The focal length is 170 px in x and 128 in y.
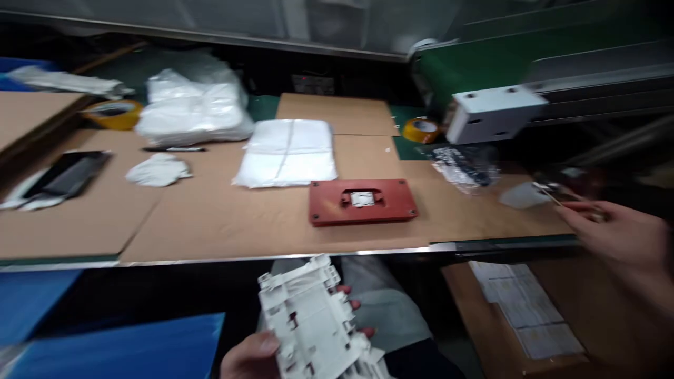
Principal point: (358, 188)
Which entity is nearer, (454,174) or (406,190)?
(406,190)

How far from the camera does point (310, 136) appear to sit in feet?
1.61

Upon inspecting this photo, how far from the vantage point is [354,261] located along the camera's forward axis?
19.49 inches

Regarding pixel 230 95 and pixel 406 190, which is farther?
pixel 230 95

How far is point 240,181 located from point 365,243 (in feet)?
1.06

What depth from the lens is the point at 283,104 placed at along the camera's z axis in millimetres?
578

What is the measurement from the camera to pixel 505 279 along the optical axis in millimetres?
672

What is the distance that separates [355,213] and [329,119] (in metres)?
0.45

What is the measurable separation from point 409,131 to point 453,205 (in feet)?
1.10

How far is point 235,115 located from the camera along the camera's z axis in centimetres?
46.0

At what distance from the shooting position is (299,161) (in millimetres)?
424

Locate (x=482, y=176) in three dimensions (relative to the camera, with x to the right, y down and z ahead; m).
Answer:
(0.324, -0.043, 0.441)

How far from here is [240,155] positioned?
0.42 metres

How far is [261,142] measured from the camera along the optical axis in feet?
1.46

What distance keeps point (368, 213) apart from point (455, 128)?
254mm

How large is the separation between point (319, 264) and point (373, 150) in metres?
0.41

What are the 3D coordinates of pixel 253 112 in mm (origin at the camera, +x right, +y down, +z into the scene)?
(-330, -318, 528)

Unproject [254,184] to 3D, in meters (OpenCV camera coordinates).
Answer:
(-0.230, -0.014, 0.375)

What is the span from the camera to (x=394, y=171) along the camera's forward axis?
45.7 cm

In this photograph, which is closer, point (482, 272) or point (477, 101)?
point (477, 101)

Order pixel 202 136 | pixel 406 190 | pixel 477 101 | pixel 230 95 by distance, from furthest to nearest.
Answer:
pixel 230 95
pixel 202 136
pixel 406 190
pixel 477 101

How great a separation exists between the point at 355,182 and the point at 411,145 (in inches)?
11.79

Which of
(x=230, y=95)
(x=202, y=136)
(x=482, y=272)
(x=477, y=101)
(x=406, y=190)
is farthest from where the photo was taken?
(x=482, y=272)
